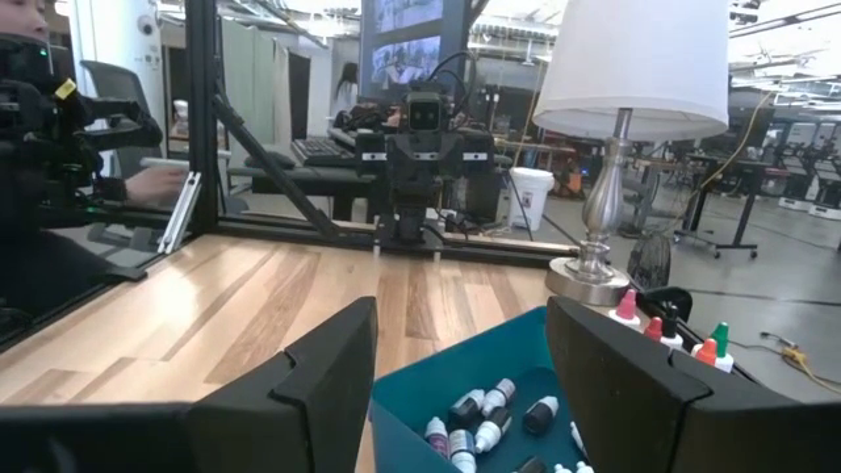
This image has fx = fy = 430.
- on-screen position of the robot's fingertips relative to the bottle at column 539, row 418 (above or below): Above.
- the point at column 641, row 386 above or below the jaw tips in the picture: Below.
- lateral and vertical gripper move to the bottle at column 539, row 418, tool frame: Right by 9 cm and down by 21 cm.
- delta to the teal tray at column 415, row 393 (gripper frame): Left by 1 cm, down by 17 cm and forward by 17 cm.
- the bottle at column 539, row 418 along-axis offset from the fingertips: 18 cm.
